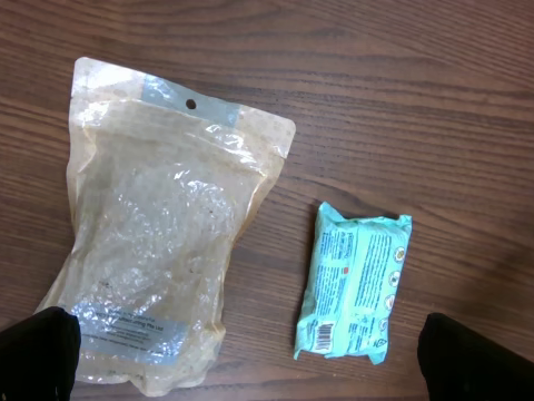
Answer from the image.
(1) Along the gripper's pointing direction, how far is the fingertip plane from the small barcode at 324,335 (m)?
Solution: Approx. 0.141 metres.
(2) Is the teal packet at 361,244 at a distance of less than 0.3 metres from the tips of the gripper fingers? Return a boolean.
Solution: true
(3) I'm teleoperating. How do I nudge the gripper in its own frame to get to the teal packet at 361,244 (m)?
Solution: Right by 0.089 metres / down by 0.078 metres / forward by 0.162 metres.
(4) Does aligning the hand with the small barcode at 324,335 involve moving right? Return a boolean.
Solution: true
